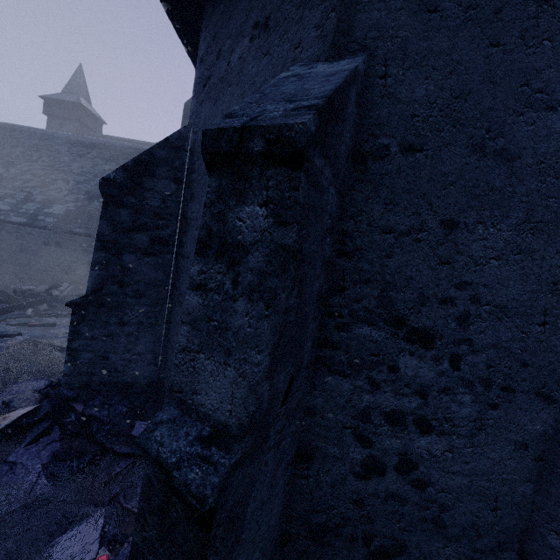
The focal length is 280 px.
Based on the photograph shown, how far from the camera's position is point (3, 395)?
183 inches

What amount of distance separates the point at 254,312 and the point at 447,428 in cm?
227

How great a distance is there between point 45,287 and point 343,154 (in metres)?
13.0

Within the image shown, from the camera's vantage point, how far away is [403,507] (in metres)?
2.62

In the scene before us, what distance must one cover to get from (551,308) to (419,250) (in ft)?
4.18

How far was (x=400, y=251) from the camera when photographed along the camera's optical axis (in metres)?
2.42

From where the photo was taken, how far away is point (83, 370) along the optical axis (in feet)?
14.5

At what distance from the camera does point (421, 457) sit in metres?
2.58

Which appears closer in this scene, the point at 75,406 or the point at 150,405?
the point at 75,406

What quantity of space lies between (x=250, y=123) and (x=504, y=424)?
3.25 m

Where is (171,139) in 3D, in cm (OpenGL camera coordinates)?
(-169, 218, -436)

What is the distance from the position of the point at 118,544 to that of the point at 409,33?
5.61m

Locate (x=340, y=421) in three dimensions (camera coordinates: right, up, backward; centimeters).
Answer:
(56, -129, -256)

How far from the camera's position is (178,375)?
1.78 metres

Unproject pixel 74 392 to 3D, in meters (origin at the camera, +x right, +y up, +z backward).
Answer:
(-3.24, -1.78, -4.42)

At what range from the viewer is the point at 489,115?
91.1 inches

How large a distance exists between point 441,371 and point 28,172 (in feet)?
70.5

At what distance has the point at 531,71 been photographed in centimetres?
228

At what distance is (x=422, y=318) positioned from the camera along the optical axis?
2467 mm

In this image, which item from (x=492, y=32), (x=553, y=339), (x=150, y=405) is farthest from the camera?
(x=150, y=405)

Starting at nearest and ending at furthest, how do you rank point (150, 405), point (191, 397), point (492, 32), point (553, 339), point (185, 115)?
1. point (191, 397)
2. point (492, 32)
3. point (553, 339)
4. point (150, 405)
5. point (185, 115)

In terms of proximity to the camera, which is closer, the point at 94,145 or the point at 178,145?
the point at 178,145

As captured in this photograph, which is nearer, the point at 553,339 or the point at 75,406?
the point at 553,339
